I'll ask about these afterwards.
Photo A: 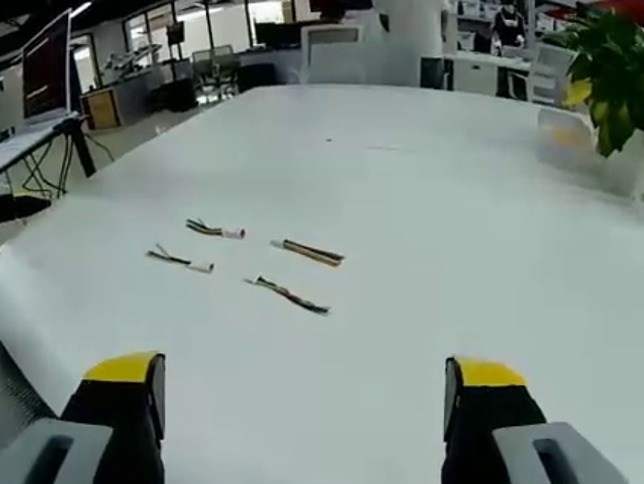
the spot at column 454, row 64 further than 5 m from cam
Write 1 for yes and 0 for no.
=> 0
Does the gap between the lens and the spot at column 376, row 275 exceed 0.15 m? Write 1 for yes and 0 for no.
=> 1
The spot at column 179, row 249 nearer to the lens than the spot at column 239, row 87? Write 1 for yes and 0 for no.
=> 1
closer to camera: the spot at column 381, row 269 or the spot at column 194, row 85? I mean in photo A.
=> The spot at column 381, row 269
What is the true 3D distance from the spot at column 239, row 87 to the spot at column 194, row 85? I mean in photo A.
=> Around 0.893 m
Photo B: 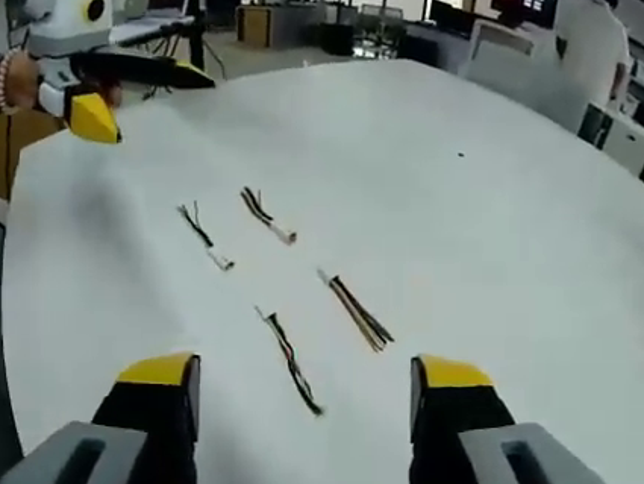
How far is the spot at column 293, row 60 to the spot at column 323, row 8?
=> Around 1.549 m
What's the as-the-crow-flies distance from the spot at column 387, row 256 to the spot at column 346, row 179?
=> Around 0.120 m
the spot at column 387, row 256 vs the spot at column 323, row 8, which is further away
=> The spot at column 323, row 8
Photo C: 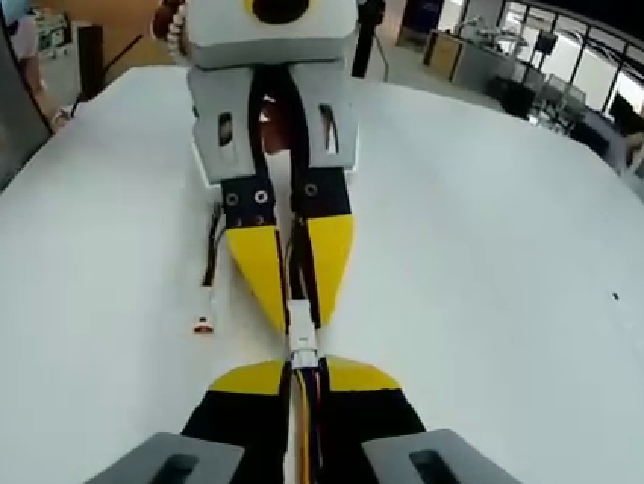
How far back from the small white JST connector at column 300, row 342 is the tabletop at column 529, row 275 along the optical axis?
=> Around 0.092 m
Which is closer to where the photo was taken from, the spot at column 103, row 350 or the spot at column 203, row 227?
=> The spot at column 103, row 350
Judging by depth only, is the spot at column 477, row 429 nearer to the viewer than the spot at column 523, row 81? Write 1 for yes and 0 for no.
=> 1
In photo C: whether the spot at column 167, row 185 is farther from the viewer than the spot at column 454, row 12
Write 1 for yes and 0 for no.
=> 0
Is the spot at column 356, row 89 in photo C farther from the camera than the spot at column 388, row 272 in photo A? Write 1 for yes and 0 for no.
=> 1
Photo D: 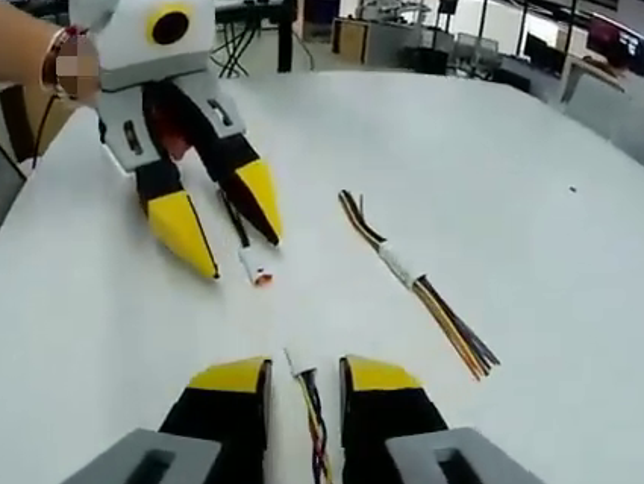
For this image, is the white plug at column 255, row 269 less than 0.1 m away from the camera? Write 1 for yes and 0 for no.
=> 0
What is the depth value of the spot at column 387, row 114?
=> Around 0.401 m
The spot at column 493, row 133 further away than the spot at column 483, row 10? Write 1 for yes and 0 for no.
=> 0
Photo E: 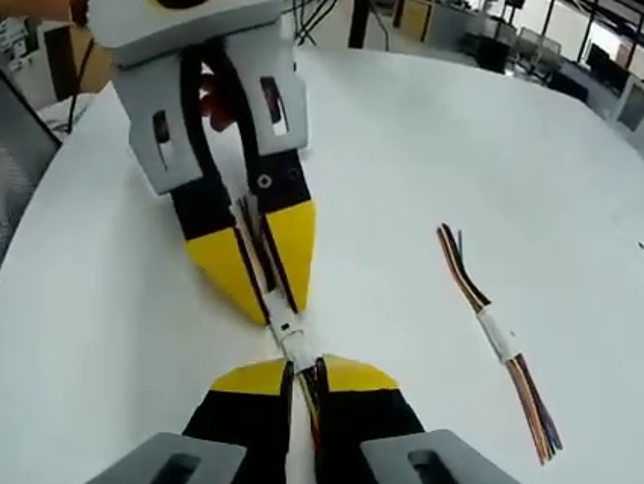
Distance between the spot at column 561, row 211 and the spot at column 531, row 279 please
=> Around 0.118 m
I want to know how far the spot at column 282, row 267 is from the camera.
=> Around 0.134 m
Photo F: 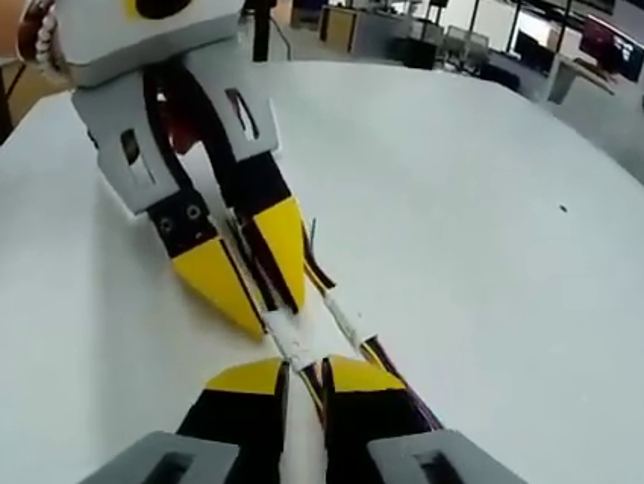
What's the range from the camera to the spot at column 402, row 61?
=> Around 4.288 m
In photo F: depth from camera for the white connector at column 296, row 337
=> Around 0.147 m
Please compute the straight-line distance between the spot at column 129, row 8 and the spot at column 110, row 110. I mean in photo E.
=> Around 0.264 m
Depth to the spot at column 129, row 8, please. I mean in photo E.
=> Around 0.067 m
